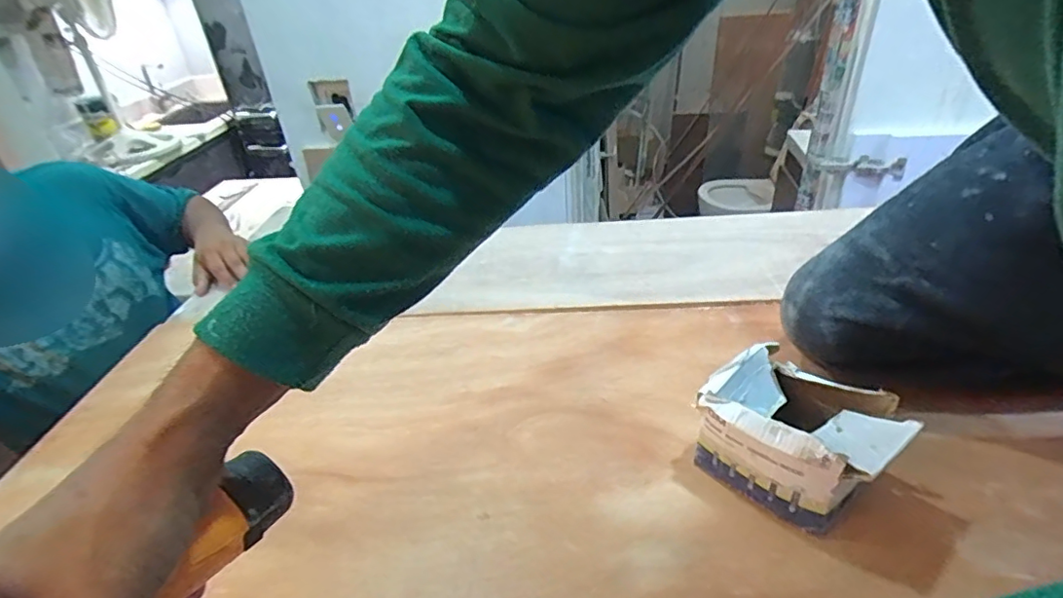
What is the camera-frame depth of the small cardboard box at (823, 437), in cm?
49.0
